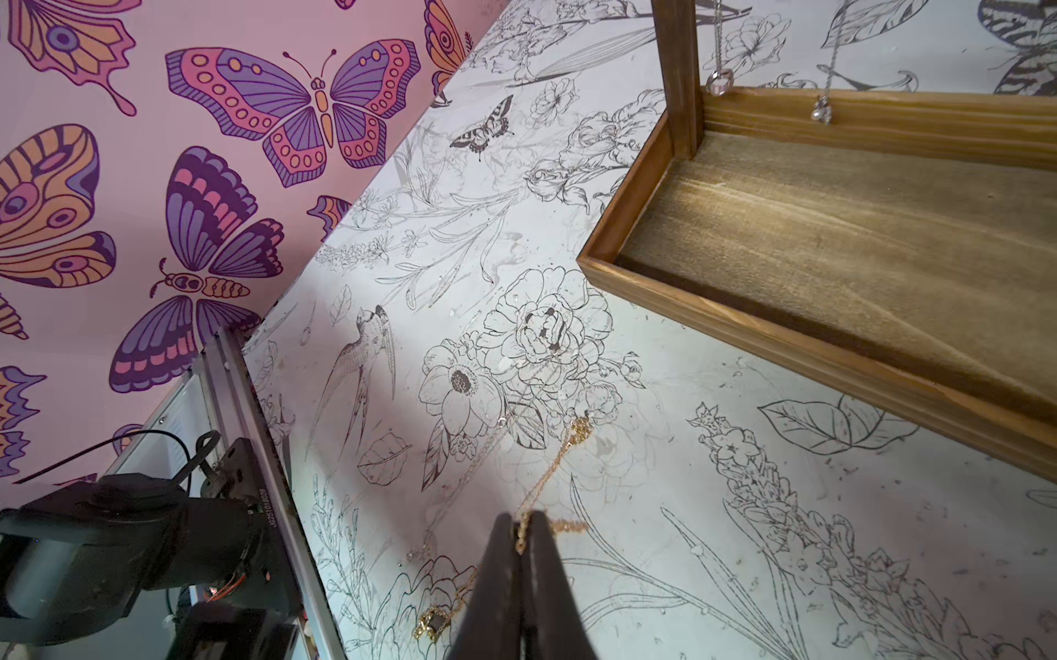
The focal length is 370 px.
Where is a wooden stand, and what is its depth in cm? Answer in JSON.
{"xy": [853, 246], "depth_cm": 21.5}
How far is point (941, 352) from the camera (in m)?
0.181
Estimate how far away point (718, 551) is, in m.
0.193
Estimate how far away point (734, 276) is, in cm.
23.9
